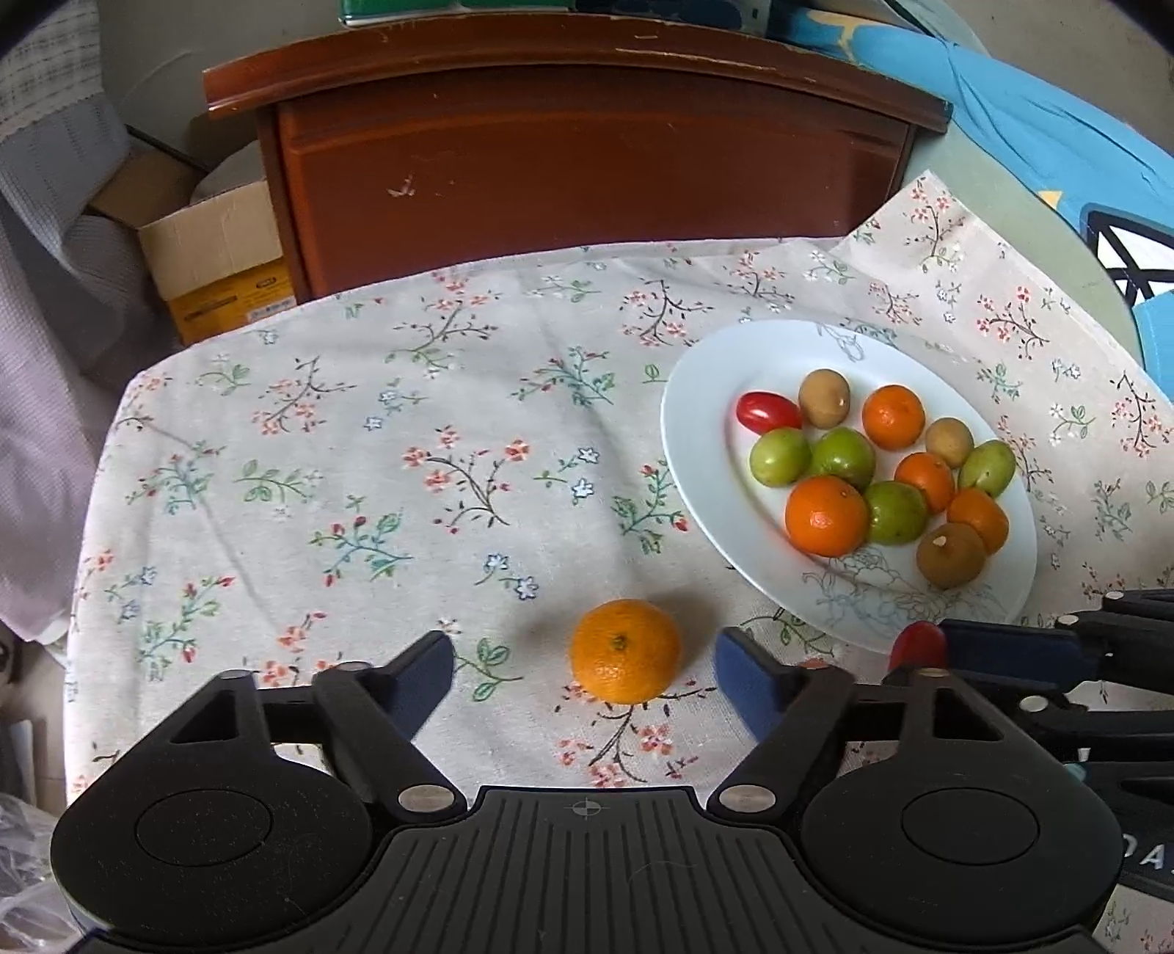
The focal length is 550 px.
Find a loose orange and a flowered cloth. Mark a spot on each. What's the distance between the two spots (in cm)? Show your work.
Loose orange: pixel (626, 650), depth ≈ 15.5 cm
Flowered cloth: pixel (367, 470), depth ≈ 22.1 cm
Gap across the image ≈ 12.0 cm
Depth gap = 22.1 − 15.5 = 6.6 cm
Total distance = √(gap across the image² + depth gap²) = √(12.0² + 6.6²) = 13.7 cm
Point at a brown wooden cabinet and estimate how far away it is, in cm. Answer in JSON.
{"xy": [588, 169], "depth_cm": 27.6}
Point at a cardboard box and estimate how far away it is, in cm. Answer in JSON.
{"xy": [213, 250], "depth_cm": 31.6}
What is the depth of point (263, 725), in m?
0.071
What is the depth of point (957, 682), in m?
0.083
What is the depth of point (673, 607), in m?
0.193
